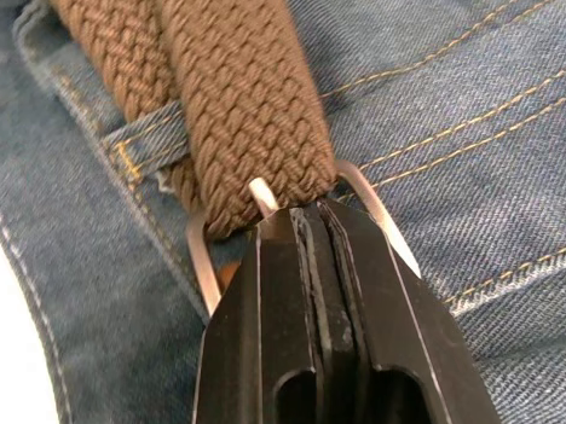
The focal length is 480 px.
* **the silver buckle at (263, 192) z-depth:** 0.098 m
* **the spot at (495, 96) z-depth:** 0.118 m
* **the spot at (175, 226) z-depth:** 0.109 m
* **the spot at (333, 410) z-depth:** 0.062 m
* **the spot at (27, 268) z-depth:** 0.112 m
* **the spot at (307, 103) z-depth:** 0.103 m
